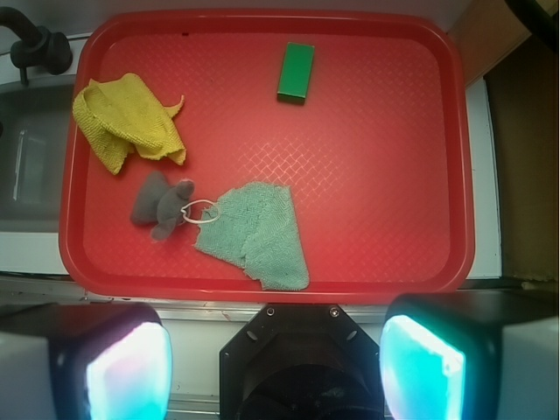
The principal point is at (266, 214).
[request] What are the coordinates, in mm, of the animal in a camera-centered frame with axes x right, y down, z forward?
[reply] (-93, -9, 252)
